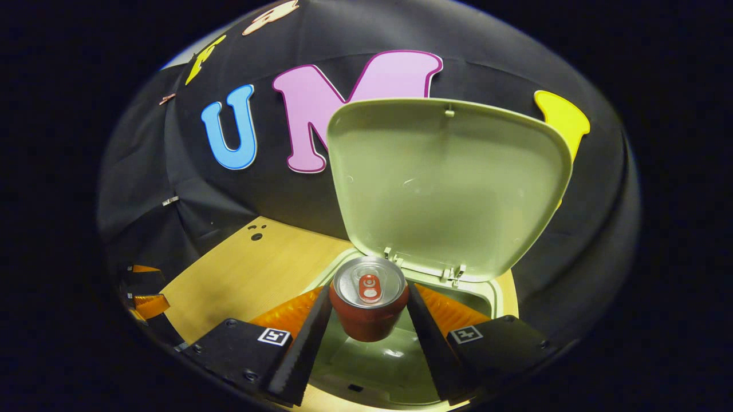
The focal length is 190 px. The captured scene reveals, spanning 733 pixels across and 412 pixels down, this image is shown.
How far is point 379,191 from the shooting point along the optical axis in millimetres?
157

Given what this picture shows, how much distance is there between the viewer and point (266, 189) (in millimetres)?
558

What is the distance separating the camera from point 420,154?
11.9cm

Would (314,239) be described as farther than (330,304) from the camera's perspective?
Yes

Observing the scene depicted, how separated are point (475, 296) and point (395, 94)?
1.164 feet

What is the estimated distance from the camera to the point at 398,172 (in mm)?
136

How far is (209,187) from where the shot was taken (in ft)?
2.216

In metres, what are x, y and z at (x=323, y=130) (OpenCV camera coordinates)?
(-0.089, -0.188, 0.337)

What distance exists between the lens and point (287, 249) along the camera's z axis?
24.10 inches

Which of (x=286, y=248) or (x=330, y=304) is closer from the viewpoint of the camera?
(x=330, y=304)

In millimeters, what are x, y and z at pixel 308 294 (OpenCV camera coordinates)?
(-45, 71, 125)

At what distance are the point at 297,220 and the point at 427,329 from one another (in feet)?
2.142

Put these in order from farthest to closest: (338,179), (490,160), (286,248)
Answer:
(286,248)
(338,179)
(490,160)

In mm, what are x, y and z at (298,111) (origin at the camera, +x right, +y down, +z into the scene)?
(-145, -241, 321)

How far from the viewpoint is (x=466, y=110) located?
0.269ft

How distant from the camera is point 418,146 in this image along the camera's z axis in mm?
114

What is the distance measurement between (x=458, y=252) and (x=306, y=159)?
0.380 metres

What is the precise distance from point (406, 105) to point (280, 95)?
1.211ft

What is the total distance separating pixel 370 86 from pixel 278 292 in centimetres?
58.6

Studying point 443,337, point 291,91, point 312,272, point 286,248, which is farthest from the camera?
point 286,248

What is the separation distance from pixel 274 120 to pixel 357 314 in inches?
18.08

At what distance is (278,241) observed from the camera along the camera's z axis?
0.650 metres

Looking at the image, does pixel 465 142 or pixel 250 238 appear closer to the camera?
pixel 465 142
